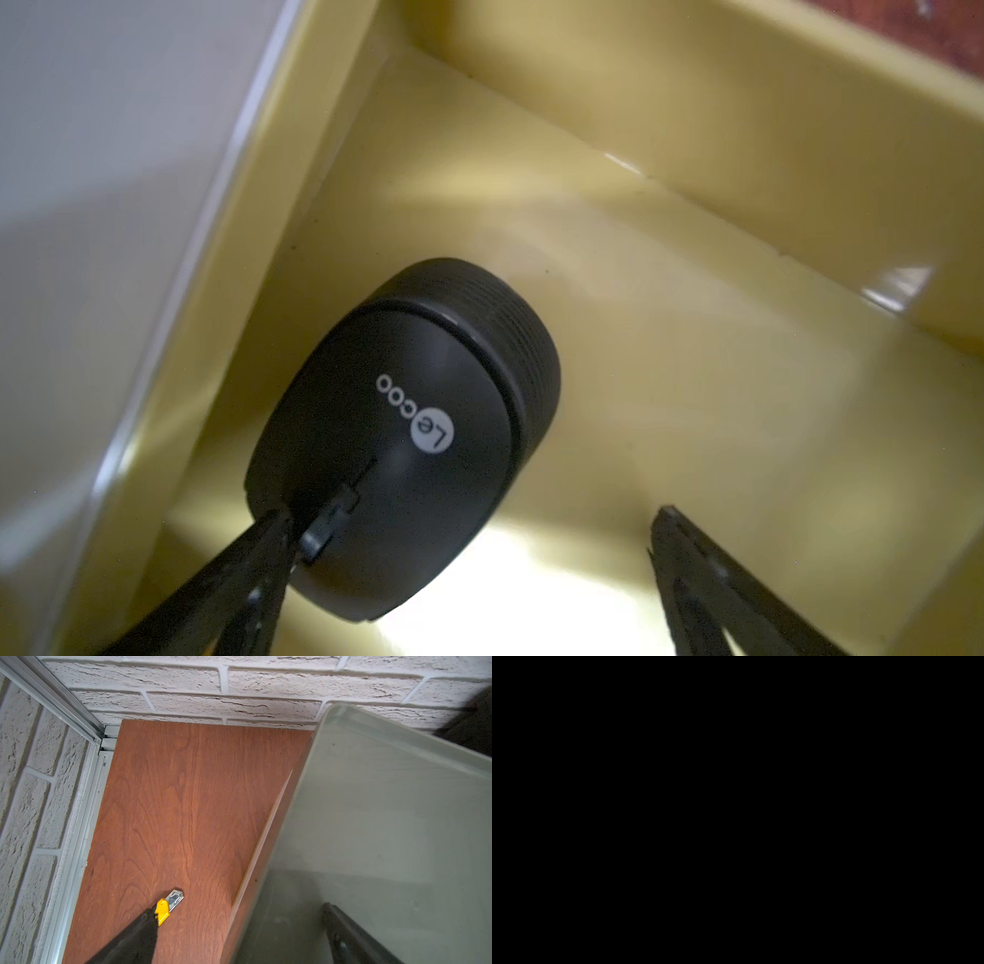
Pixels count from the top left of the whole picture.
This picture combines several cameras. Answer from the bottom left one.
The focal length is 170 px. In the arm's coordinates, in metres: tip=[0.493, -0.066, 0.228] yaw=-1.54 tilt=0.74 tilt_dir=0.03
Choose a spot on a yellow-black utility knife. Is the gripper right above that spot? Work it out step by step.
Yellow-black utility knife: at (168, 906)
Spot straight below the gripper: (242, 912)
Gap right in the image ≈ -0.123 m
Gap up in the image ≈ -0.036 m (as if seen from straight overhead; perspective puts the point's pixel above the landing spot)
Image right, in the arm's axes = (cos(yaw), sin(yaw)) = (cos(-1.54), sin(-1.54)) = (0.031, -1.000)
Image up, in the arm's axes = (-sin(yaw), cos(yaw)) = (1.000, 0.031)
Move = gap right × image right + gap up × image up = -0.123 × (0.031, -1.000) + (-0.036) × (1.000, 0.031) = (-0.040, 0.122) m
Target = tip + move = (0.493, -0.066) + (-0.040, 0.122) = (0.453, 0.056) m
Length of the move = √((-0.040)² + 0.122²) = 0.128 m
Lined up (within 0.02 m)? 0.128 ≥ 0.02, so no
